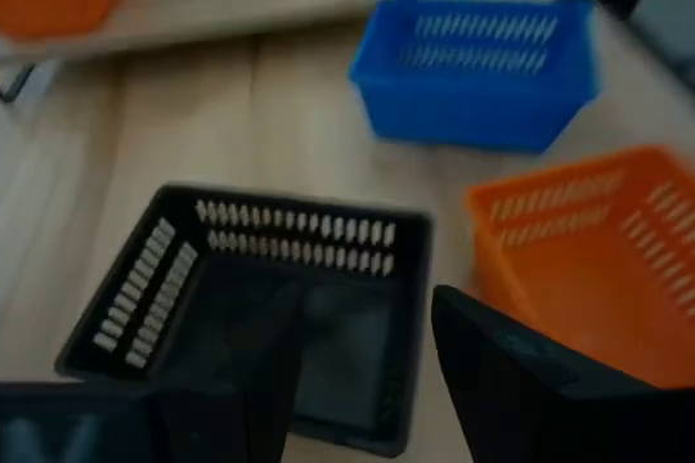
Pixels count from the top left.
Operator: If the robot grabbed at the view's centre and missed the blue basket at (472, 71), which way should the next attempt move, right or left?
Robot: right
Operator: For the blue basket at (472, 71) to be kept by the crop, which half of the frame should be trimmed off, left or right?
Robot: left
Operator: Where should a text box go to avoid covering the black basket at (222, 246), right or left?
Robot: right
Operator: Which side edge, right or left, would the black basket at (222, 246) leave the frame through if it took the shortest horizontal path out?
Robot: left
